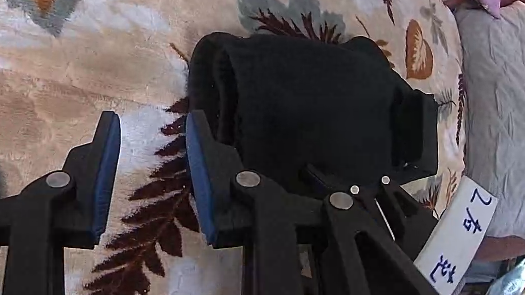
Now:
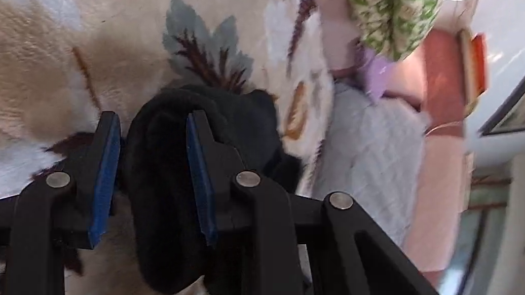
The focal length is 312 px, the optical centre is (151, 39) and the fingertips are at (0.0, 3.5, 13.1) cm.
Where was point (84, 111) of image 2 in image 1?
[187, 82]
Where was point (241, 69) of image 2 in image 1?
[332, 26]
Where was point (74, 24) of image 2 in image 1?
[165, 29]
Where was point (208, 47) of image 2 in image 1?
[287, 17]
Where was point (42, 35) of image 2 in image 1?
[145, 40]
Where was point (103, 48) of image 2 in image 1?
[191, 40]
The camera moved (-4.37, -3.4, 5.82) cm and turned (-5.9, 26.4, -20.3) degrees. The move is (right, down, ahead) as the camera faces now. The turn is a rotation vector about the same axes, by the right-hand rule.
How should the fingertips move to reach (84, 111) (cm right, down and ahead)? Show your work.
In image 1: (187, 82)
Lens distortion: small
Corrected for the turn = (187, 82) rotated by (5.9, -26.4, 20.3) degrees = (29, 35)
Disparity in y = 35 - 111 = -76 px
Pixels from centre = 35 - 39 = -4 px
Depth = (focal length * move down - pixels from centre * move ahead) / disparity = (312 * (-3.4) - (-4) * 5.82) / (-76) = (-1060.8 - (-23.28)) / (-76) = -1037.52 / (-76) = 13.7 cm
Right of the camera: about -3.0 cm
Down from the camera: about 3.3 cm
From the fingertips = (right, down, depth) - fingertips = (-3.0, 3.3, 13.7) - (0.0, 3.5, 13.1) = (-3.0, -0.2, 0.6) cm
Would the fingertips close on that exact spot? maybe
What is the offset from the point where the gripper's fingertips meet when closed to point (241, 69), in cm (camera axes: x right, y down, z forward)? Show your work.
In image 1: (332, 26)
Lens distortion: too large to triangulate
Depth by eye: about 29.1 cm
Right of the camera: about 8.7 cm
Down from the camera: about 2.9 cm
From the fingertips = (right, down, depth) - fingertips = (8.7, 2.9, 29.1) - (0.0, 3.5, 13.1) = (8.7, -0.6, 16.0) cm
Would the fingertips close on that exact spot? no
